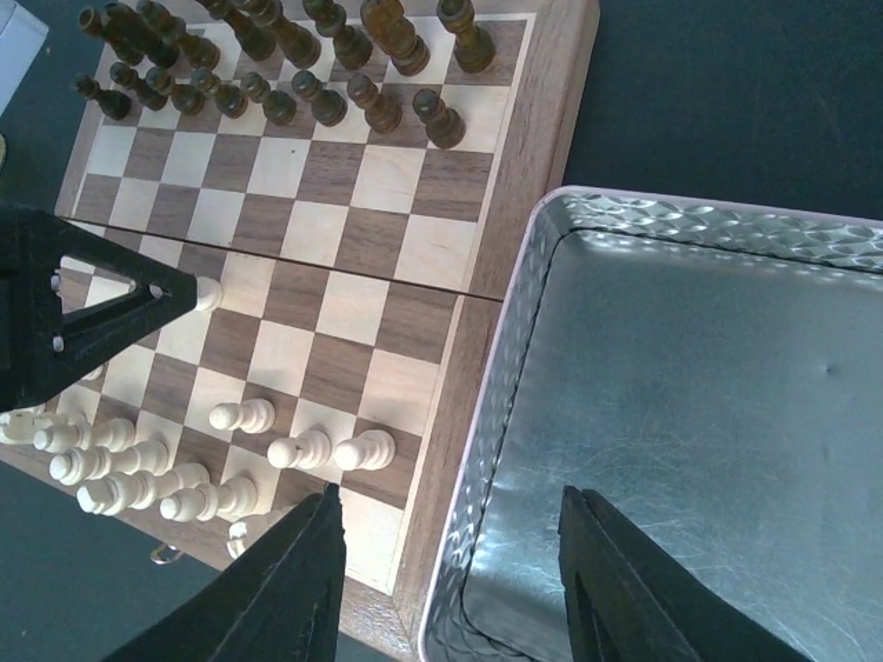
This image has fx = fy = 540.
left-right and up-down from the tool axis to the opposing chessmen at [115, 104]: 18.8 cm left / 5.6 cm up.
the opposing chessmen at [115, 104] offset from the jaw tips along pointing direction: 25.1 cm.
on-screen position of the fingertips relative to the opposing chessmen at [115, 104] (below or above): Below.
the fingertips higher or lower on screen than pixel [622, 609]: Higher.
